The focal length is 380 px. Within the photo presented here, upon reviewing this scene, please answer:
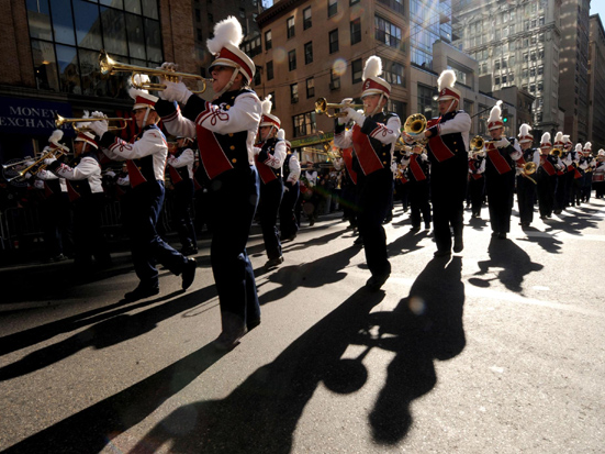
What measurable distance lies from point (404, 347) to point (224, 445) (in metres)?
1.42

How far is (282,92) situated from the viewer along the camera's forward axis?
120 ft

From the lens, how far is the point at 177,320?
3.59 meters

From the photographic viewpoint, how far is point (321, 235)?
8.86 meters

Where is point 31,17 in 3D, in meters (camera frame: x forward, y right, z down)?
(16.12, -11.40, -8.83)

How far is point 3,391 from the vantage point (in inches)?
96.5

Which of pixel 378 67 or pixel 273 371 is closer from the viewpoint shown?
pixel 273 371

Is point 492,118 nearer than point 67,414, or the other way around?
point 67,414

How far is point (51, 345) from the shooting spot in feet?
10.4

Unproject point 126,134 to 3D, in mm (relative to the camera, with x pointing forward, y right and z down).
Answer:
(5519, -2547, -1339)

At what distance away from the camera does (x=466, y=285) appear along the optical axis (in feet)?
13.4

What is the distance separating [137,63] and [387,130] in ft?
62.5

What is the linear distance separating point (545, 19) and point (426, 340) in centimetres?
8775

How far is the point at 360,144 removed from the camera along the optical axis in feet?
14.2

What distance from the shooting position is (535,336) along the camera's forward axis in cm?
272

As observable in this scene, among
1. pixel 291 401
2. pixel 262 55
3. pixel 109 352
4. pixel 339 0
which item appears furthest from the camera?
pixel 262 55

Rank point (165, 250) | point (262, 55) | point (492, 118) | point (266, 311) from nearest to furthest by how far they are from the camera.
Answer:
point (266, 311) → point (165, 250) → point (492, 118) → point (262, 55)

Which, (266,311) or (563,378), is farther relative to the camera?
(266,311)

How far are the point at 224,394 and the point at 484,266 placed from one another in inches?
155

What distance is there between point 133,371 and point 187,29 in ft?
71.5

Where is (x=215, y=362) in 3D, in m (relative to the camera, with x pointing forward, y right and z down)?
(2.67, -0.61, 0.96)

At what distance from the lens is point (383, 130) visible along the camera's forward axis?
13.1 ft

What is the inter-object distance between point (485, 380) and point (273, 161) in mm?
4221
